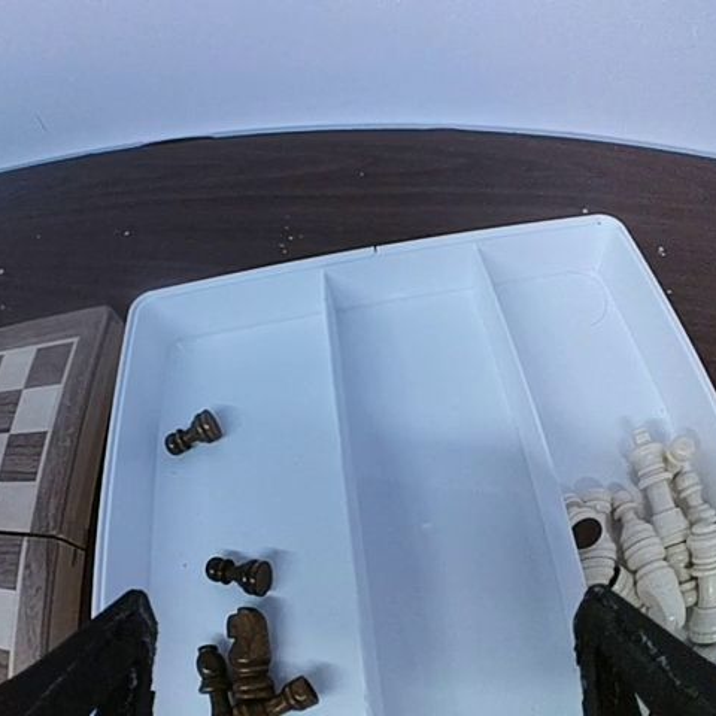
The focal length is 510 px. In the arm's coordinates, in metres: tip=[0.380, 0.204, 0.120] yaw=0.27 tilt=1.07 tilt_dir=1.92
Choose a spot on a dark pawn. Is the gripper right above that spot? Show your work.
Dark pawn: pixel (205, 428)
Spot straight below the gripper: (407, 652)
Gap right in the image ~ -0.090 m
Gap up in the image ~ 0.101 m
Image right, in the arm's axes = (cos(yaw), sin(yaw)) = (cos(0.27), sin(0.27)) = (0.964, 0.267)
Image up, in the arm's axes = (-sin(yaw), cos(yaw)) = (-0.267, 0.964)
Move = gap right * image right + gap up * image up = -0.090 * (0.964, 0.267) + 0.101 * (-0.267, 0.964) = (-0.114, 0.073) m
New position = tip + move = (0.380, 0.204) + (-0.114, 0.073) = (0.266, 0.277) m
Length of the move = sqrt((-0.114)**2 + 0.073**2) = 0.135 m
Lined up (within 0.02 m)? 0.135 >= 0.02, so no
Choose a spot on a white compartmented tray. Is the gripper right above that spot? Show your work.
White compartmented tray: pixel (413, 396)
Spot straight below the gripper: (407, 652)
Gap right in the image ~ 0.009 m
Gap up in the image ~ 0.119 m
Image right, in the arm's axes = (cos(yaw), sin(yaw)) = (cos(0.27), sin(0.27)) = (0.964, 0.267)
Image up, in the arm's axes = (-sin(yaw), cos(yaw)) = (-0.267, 0.964)
Move = gap right * image right + gap up * image up = 0.009 * (0.964, 0.267) + 0.119 * (-0.267, 0.964) = (-0.023, 0.117) m
New position = tip + move = (0.380, 0.204) + (-0.023, 0.117) = (0.357, 0.321) m
Length of the move = sqrt((-0.023)**2 + 0.117**2) = 0.119 m
Lined up (within 0.02 m)? 0.119 >= 0.02, so no
